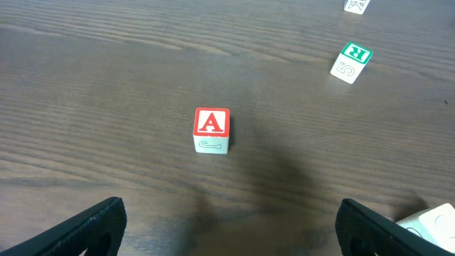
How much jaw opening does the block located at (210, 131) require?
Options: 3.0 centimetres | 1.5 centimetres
3.0 centimetres
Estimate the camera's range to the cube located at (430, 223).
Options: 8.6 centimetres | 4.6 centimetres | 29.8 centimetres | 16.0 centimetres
16.0 centimetres
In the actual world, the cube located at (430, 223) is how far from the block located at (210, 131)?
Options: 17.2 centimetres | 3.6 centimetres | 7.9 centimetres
17.2 centimetres
